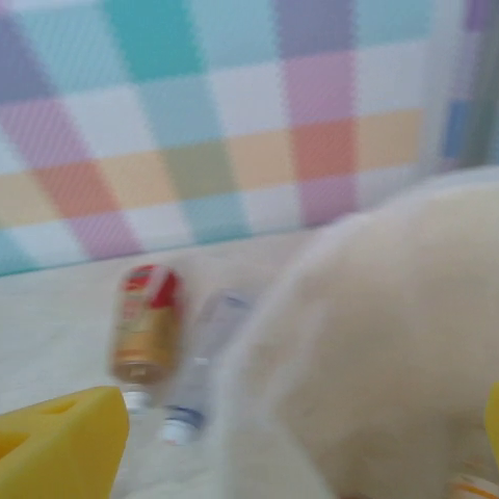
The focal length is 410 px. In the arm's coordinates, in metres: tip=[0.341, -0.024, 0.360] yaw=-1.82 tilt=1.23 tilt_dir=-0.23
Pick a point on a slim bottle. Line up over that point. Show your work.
Slim bottle: at (143, 353)
Going straight down, the gripper lands: below the picture
Gap right in the picture ≈ -0.193 m
Gap up in the picture ≈ 0.192 m
Picture right, in the arm's axes = (cos(yaw), sin(yaw)) = (cos(-1.82), sin(-1.82)) = (-0.247, -0.969)
Picture up, in the arm's axes = (-sin(yaw), cos(yaw)) = (0.969, -0.247)
Move = gap right · picture right + gap up · picture up = -0.193 · (-0.247, -0.969) + 0.192 · (0.969, -0.247) = (0.234, 0.140) m
Goal = tip + move = (0.341, -0.024) + (0.234, 0.140) = (0.575, 0.116) m
Distance to move = √(0.234² + 0.140²) = 0.273 m
Lined up already (within 0.02 m)? 0.273 ≥ 0.02, so no
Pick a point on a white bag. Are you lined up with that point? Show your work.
White bag: at (493, 274)
Going straight down, the gripper lands: below the picture
Gap right in the picture ≈ 0.101 m
Gap up in the picture ≈ 0.109 m
Picture right, in the arm's axes = (cos(yaw), sin(yaw)) = (cos(-1.82), sin(-1.82)) = (-0.247, -0.969)
Picture up, in the arm's axes = (-sin(yaw), cos(yaw)) = (0.969, -0.247)
Move = gap right · picture right + gap up · picture up = 0.101 · (-0.247, -0.969) + 0.109 · (0.969, -0.247) = (0.081, -0.125) m
Goal = tip + move = (0.341, -0.024) + (0.081, -0.125) = (0.422, -0.149) m
Distance to move = √(0.081² + (-0.125)²) = 0.149 m
Lined up (within 0.02 m)? 0.149 ≥ 0.02, so no
